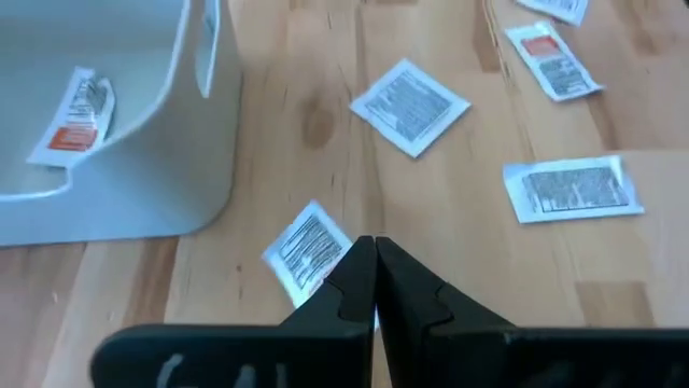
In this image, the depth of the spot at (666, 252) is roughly 16 cm.
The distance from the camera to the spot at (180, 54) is 11 cm.
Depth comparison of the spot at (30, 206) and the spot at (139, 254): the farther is the spot at (139, 254).
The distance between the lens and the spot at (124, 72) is 21 cm.
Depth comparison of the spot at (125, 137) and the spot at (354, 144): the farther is the spot at (354, 144).
